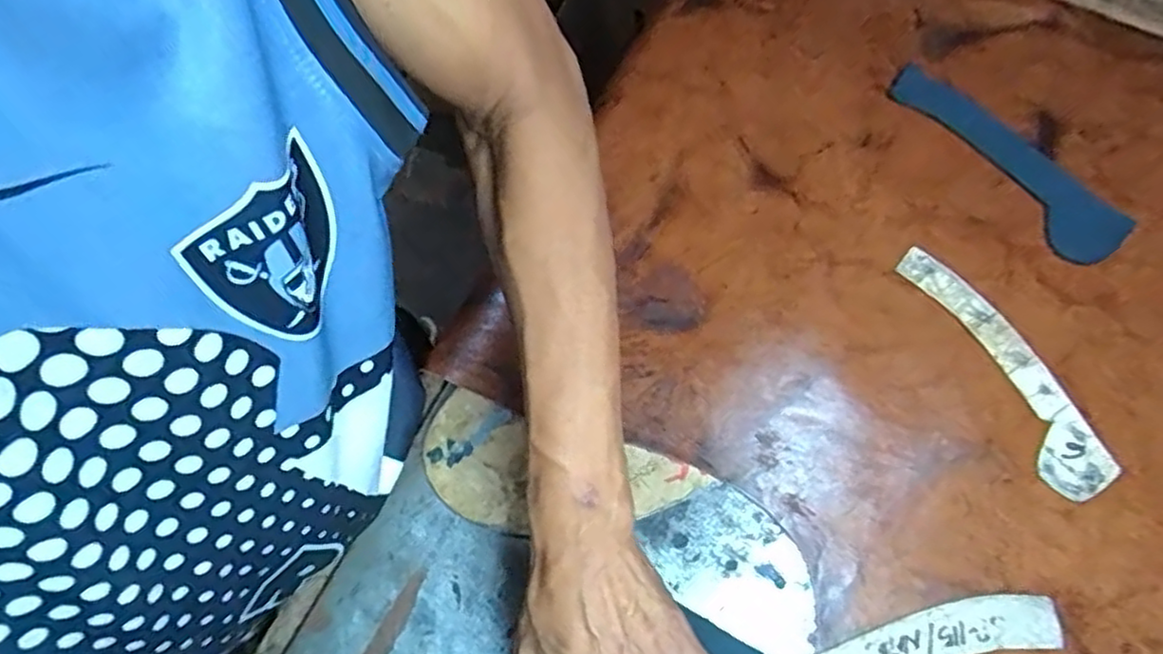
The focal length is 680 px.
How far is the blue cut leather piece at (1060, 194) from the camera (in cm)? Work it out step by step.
Opposite edges: (891, 82), (1115, 250)
Real size ≈ 21.2 cm
Size in pixels = √((1115 - 891)² + (250 - 82)²) = 280 px
Depth = focal length × real size / size in pixels = 680 × 21.2 / 280 = 51.5 cm
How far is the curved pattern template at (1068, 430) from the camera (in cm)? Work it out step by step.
Opposite edges: (915, 245), (1097, 495)
Real size ≈ 21.4 cm
Size in pixels = √((1097 - 915)² + (495 - 245)²) = 309 px
Depth = focal length × real size / size in pixels = 680 × 21.4 / 309 = 47.1 cm
